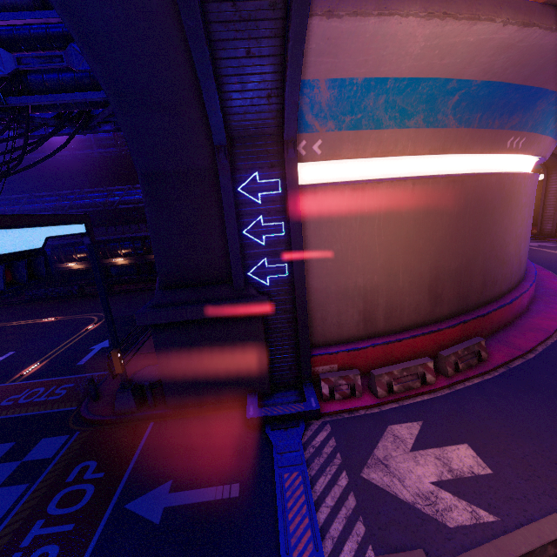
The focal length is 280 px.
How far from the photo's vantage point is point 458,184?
11.5 m

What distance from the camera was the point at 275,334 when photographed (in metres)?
10.4

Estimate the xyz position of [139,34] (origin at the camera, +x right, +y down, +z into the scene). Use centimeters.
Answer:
(-310, -545, 622)

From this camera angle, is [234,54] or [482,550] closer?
[482,550]

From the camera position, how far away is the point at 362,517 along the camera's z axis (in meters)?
6.42

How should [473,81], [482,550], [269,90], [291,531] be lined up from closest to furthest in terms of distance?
1. [482,550]
2. [291,531]
3. [269,90]
4. [473,81]

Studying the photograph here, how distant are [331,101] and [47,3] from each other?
9.64 metres

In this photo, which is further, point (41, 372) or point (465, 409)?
point (41, 372)

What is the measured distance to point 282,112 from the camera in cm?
809

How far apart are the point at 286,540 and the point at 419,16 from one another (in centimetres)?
1213

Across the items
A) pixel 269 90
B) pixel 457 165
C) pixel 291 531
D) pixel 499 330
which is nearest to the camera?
pixel 291 531

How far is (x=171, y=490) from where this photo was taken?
24.5ft

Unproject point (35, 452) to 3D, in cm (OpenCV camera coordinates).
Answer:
(-799, 573, 915)

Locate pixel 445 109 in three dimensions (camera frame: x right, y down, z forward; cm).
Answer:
(564, -573, 943)

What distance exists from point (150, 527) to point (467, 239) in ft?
49.3

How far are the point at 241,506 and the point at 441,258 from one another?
11493mm

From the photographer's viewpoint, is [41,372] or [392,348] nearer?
[392,348]

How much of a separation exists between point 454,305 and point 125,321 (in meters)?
21.1

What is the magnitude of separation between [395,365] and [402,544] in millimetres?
5362

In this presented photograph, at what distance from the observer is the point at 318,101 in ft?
27.2

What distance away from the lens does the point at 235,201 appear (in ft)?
30.2

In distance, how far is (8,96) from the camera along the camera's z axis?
9117 mm

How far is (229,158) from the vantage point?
339 inches
